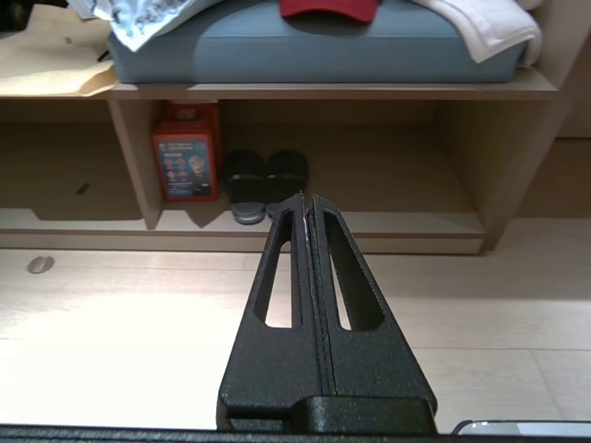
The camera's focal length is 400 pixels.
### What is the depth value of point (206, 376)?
roughly 29.8 in

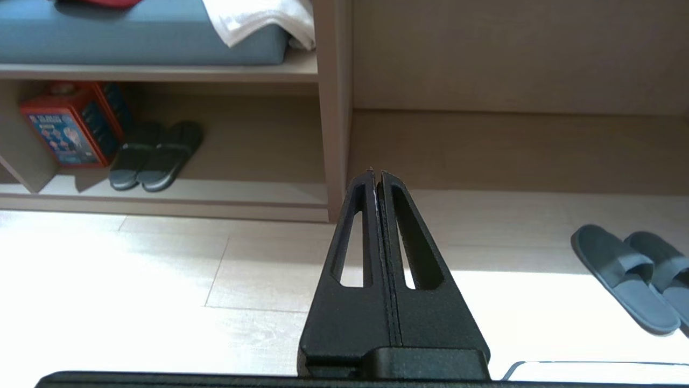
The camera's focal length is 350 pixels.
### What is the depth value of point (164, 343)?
roughly 28.8 in

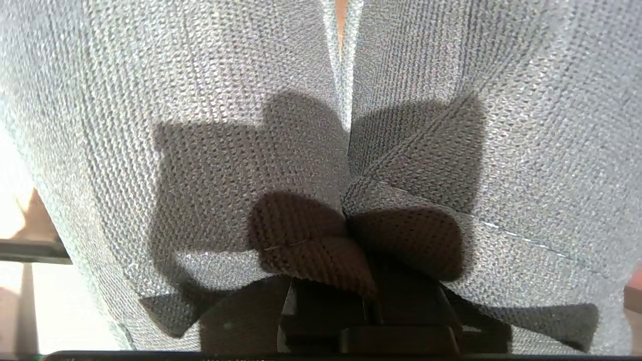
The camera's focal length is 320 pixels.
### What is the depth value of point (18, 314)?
roughly 12.2 in

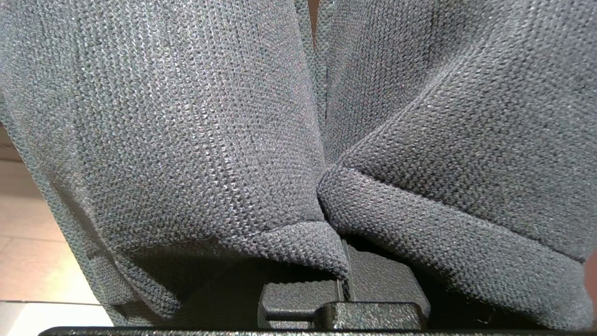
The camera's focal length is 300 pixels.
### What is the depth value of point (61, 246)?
roughly 30.0 in

